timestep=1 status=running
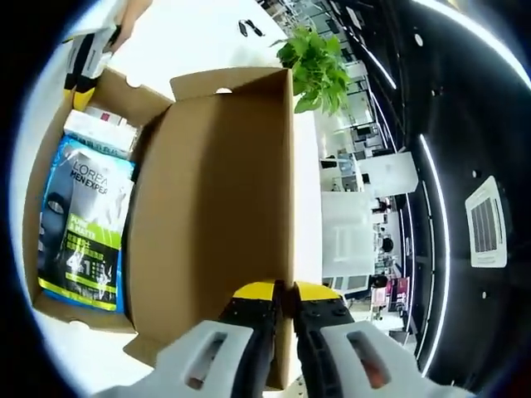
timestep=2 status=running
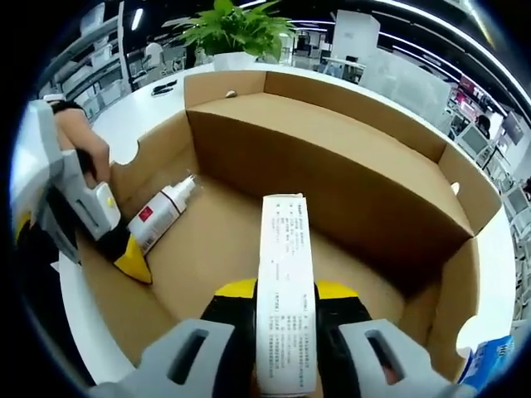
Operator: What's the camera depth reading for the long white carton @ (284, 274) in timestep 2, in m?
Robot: It's roughly 0.083 meters from the lens.
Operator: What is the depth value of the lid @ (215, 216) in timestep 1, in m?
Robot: I'd estimate 0.143 meters.
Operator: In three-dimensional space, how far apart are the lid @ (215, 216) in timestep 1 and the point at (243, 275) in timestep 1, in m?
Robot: Roughly 0.055 meters in a straight line.
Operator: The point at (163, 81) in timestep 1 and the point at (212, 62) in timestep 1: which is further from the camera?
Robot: That's the point at (212, 62) in timestep 1.
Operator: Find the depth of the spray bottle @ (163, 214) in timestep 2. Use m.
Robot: 0.145 meters or so.
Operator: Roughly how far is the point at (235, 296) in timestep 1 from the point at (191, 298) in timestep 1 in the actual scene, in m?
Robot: It's about 0.070 meters.
